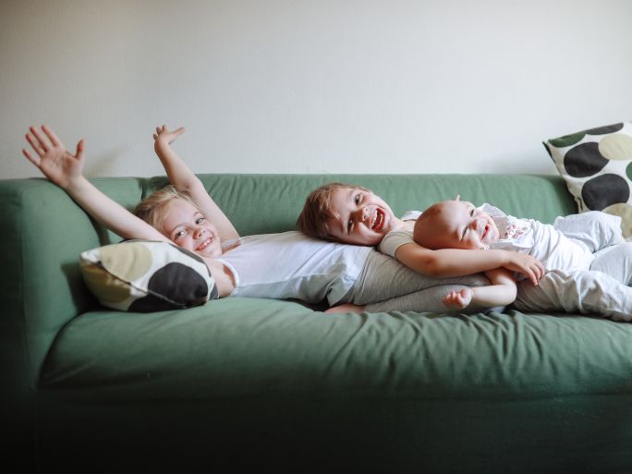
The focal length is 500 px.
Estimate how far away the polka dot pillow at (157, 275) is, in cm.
106.1
